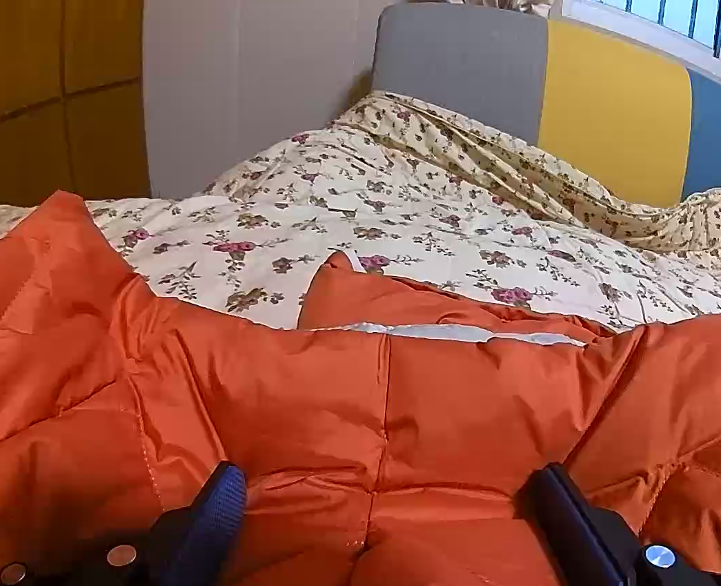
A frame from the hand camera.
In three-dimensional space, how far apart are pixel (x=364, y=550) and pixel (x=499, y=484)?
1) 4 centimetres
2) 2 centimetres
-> 1)
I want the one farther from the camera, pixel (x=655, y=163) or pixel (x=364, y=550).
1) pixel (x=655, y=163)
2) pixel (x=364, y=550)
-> 1)
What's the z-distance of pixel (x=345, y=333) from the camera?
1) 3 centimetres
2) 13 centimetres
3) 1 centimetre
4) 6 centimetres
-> 2)
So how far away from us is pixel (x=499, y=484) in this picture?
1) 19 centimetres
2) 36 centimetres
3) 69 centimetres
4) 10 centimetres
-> 4)
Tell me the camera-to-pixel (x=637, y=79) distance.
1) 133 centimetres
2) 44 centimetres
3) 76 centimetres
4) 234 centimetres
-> 3)
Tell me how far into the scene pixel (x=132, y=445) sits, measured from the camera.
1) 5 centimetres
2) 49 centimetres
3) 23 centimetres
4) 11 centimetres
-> 4)
